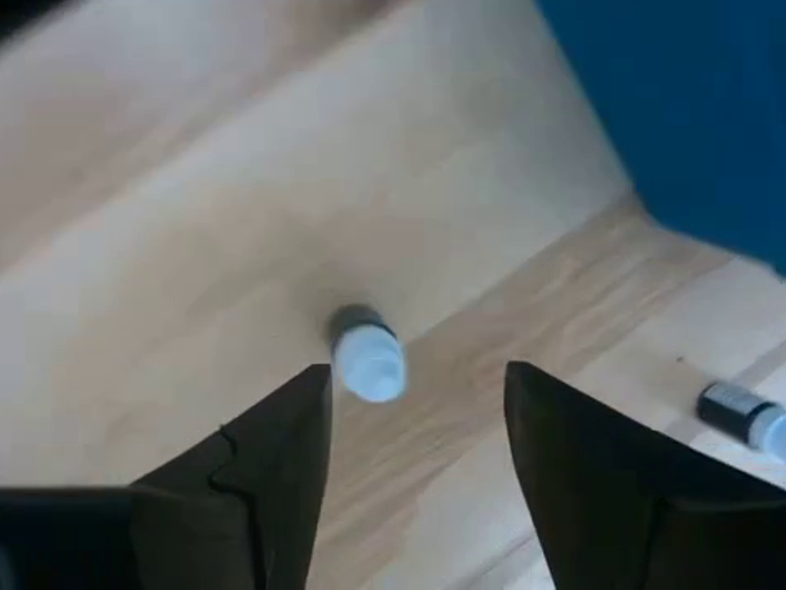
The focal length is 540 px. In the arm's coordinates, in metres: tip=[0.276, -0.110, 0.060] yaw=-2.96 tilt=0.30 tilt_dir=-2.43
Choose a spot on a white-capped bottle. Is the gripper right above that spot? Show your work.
White-capped bottle: at (368, 361)
Spot straight below the gripper: (386, 351)
Error right in the picture: about -0.005 m
Error up in the picture: about -0.002 m
Picture right, in the arm's axes = (cos(yaw), sin(yaw)) = (cos(-2.96), sin(-2.96)) = (-0.984, -0.181)
Picture up, in the arm's axes = (-sin(yaw), cos(yaw)) = (0.181, -0.984)
Move = error right * picture right + error up * picture up = -0.005 * (-0.984, -0.181) + (-0.002) * (0.181, -0.984) = (0.005, 0.003) m
New position = tip + move = (0.276, -0.110) + (0.005, 0.003) = (0.281, -0.107) m
Distance to move = sqrt(0.005^2 + 0.003^2) = 0.006 m
Lined up (within 0.02 m)? 0.006 < 0.02, so yes
